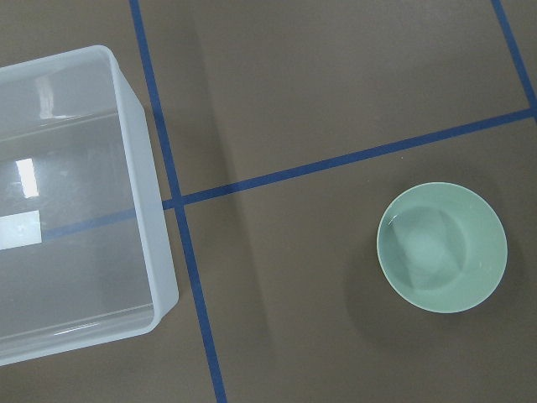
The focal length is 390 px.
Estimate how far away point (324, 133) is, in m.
0.418
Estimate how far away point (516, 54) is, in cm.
42.7
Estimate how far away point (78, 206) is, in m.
0.410
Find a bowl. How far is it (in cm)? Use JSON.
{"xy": [442, 247], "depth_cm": 39.7}
